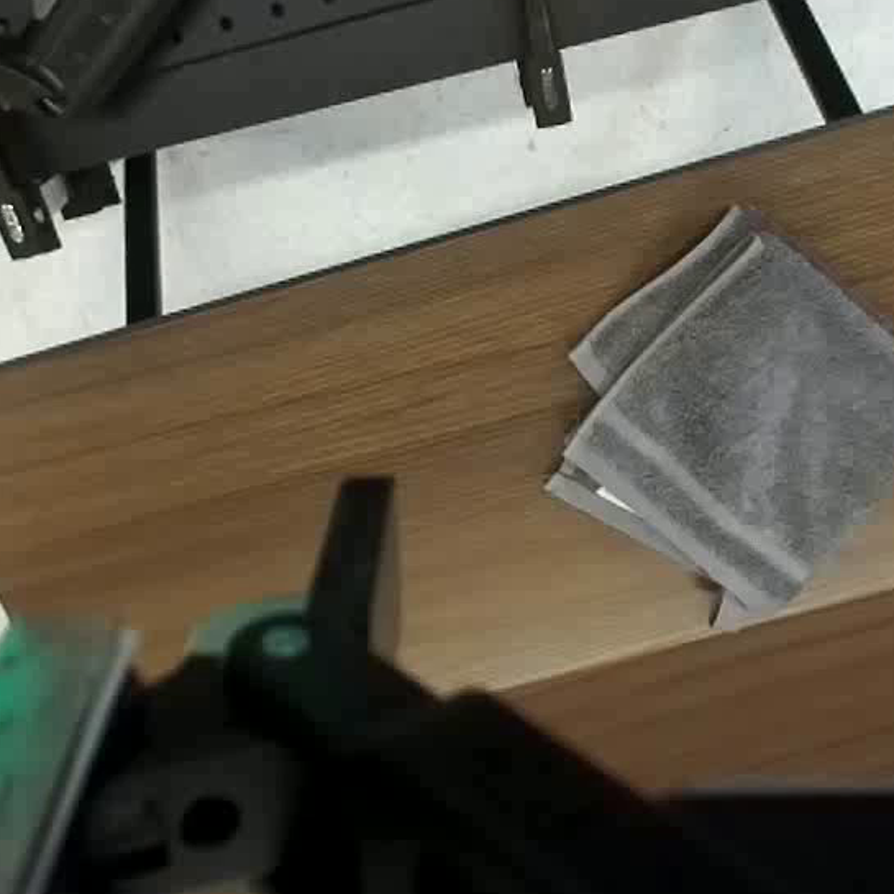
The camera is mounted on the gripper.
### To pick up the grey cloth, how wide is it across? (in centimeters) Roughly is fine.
19 cm

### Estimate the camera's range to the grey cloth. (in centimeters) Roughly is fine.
67 cm

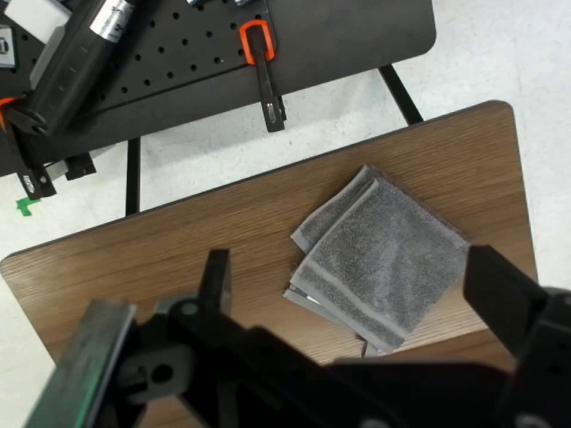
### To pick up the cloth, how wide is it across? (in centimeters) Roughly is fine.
20 cm

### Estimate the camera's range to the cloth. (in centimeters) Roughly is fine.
53 cm

